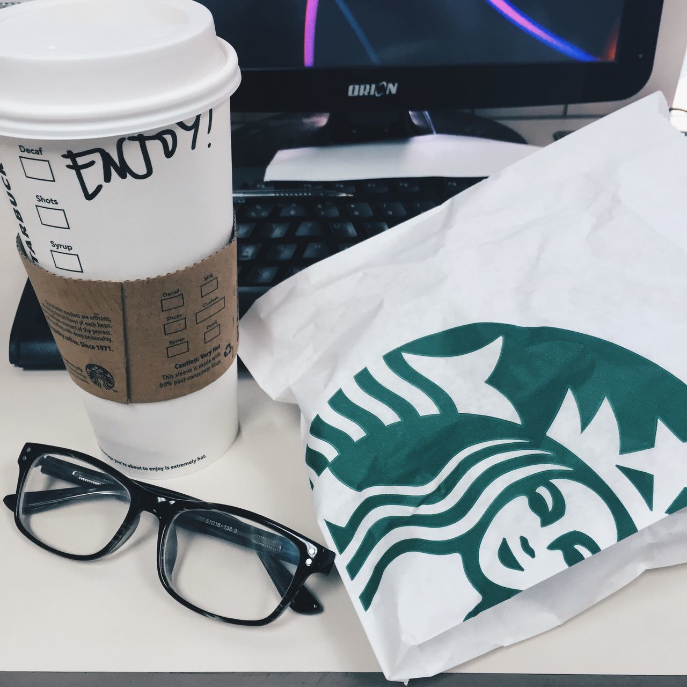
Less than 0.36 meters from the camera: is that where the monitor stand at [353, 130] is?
No
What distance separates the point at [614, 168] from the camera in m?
Close to 0.422 meters.
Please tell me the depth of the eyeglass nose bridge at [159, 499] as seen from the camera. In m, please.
Somewhere near 0.392 meters.
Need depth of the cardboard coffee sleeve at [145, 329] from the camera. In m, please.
0.368 meters or so.
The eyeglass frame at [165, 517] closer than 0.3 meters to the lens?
No
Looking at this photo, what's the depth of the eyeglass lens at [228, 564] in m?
It's 0.378 meters away.
